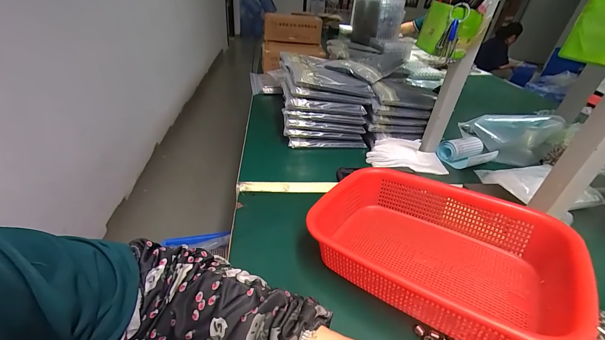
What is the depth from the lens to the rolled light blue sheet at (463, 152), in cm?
65.2
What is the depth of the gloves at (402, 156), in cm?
63.2
